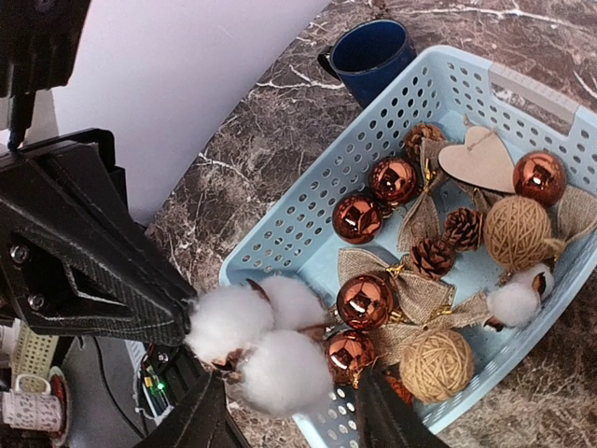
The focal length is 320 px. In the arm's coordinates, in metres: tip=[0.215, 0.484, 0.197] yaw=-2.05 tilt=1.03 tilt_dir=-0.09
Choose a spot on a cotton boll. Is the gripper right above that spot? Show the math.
Cotton boll: at (286, 378)
Spot straight below the gripper: (291, 387)
Offset right in the image ≈ 0.010 m
Offset up in the image ≈ 0.003 m
Image right, in the arm's axes = (cos(yaw), sin(yaw)) = (cos(-2.05), sin(-2.05)) = (-0.461, -0.887)
Image up, in the arm's axes = (-sin(yaw), cos(yaw)) = (0.887, -0.461)
Move = offset right · image right + offset up · image up = 0.010 · (-0.461, -0.887) + 0.003 · (0.887, -0.461) = (-0.002, -0.010) m
Target = tip + move = (0.215, 0.484) + (-0.002, -0.010) = (0.213, 0.474) m
Length of the move = √((-0.002)² + (-0.010)²) = 0.010 m
Lined up (within 0.02 m)? 0.010 < 0.02, so yes
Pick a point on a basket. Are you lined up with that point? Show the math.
Basket: at (449, 83)
Spot straight below the gripper: (291, 387)
Offset right in the image ≈ 0.093 m
Offset up in the image ≈ 0.241 m
Image right, in the arm's axes = (cos(yaw), sin(yaw)) = (cos(-2.05), sin(-2.05)) = (-0.461, -0.887)
Image up, in the arm's axes = (-sin(yaw), cos(yaw)) = (0.887, -0.461)
Move = offset right · image right + offset up · image up = 0.093 · (-0.461, -0.887) + 0.241 · (0.887, -0.461) = (0.171, -0.194) m
Target = tip + move = (0.215, 0.484) + (0.171, -0.194) = (0.386, 0.290) m
Length of the move = √(0.171² + (-0.194)²) = 0.259 m
Lined up (within 0.02 m)? 0.259 ≥ 0.02, so no
